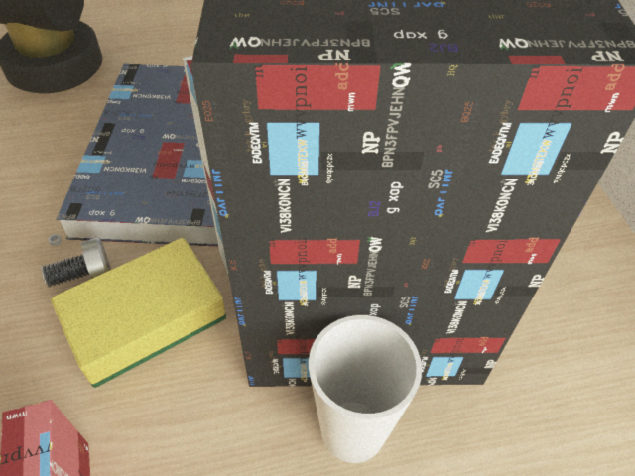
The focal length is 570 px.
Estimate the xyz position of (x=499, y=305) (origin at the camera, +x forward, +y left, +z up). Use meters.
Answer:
(0.354, -0.112, -0.042)

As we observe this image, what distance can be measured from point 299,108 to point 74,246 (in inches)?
14.31

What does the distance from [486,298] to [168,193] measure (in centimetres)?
30.7

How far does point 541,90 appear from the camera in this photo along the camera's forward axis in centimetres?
22.8

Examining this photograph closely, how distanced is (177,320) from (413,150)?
0.26 m

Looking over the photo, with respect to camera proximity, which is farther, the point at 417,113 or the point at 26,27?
the point at 26,27

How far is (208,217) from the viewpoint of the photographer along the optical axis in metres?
0.51

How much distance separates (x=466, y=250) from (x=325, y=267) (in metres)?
0.08

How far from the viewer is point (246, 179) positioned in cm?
26.4

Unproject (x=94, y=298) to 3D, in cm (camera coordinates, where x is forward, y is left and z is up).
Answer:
(44.8, 17.4, -4.8)

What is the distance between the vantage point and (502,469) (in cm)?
40.4

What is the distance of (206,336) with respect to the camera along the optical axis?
0.47 meters

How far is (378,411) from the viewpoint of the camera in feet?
1.37

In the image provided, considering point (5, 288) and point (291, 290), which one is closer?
point (291, 290)

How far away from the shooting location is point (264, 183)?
0.874 feet

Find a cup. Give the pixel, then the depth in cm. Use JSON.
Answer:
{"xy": [361, 383], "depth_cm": 40.9}

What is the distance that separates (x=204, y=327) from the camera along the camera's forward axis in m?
0.47

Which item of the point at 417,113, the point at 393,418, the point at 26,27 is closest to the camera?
the point at 417,113

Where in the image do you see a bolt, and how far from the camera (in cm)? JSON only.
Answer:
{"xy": [78, 266], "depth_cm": 47.7}
